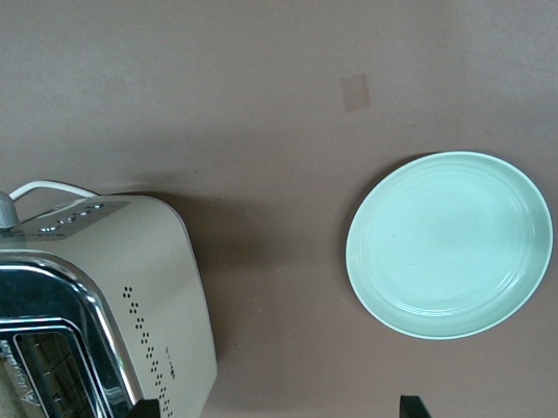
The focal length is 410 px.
Q: Which half of the photo could you skip when looking for the toaster, right or left?
A: right
Q: Pulling the toaster to centre it in the picture: is the leading edge its right or left side?
A: right
Q: Would the pale mint-green plate at pixel (449, 241) appear on the right or left if this photo were shown mirrored?
A: left
Q: Which side, right or left, should the arm veer to deliberately nudge the pale mint-green plate at pixel (449, 241)?
A: right
